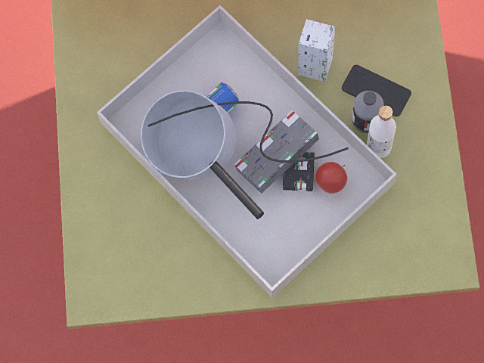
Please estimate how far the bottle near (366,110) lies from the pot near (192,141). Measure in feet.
Best guess: 1.4 feet.
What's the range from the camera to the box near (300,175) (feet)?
I'd say 10.2 feet.
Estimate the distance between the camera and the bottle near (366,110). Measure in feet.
Around 10.0 feet.
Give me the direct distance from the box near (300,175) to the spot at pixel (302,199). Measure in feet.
Somewhere around 0.2 feet.
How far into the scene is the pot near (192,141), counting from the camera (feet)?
The depth is 10.2 feet.
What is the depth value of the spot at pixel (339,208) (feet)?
Close to 10.2 feet.
